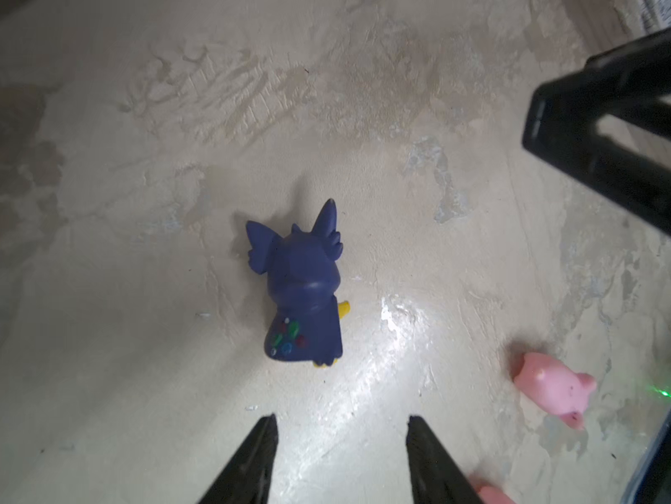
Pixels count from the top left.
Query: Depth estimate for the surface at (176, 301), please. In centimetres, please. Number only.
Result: 14.7
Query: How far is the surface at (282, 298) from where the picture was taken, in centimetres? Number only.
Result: 13.1
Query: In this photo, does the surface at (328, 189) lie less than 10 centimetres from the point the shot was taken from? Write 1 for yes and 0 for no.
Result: 0
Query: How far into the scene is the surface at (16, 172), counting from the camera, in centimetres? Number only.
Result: 13.3
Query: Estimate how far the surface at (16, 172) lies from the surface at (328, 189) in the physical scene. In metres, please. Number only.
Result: 0.147
